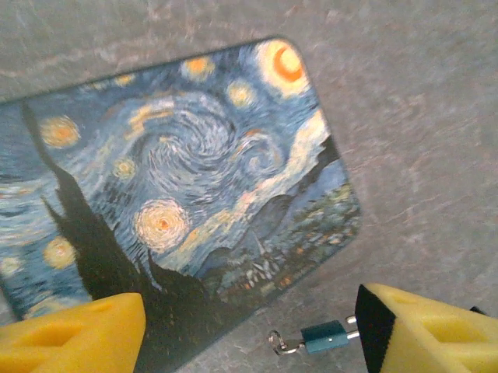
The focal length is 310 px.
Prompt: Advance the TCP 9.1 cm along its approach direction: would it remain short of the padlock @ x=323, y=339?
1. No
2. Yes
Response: 1

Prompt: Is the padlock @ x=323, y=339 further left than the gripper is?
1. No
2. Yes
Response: 1

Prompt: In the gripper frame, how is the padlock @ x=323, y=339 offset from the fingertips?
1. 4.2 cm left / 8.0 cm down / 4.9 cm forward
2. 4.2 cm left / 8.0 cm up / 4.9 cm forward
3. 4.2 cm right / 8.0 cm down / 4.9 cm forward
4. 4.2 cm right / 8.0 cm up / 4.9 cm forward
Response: 3

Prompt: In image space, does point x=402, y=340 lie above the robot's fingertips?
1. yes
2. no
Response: 2

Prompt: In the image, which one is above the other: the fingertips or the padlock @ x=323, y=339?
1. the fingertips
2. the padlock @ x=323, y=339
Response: 1

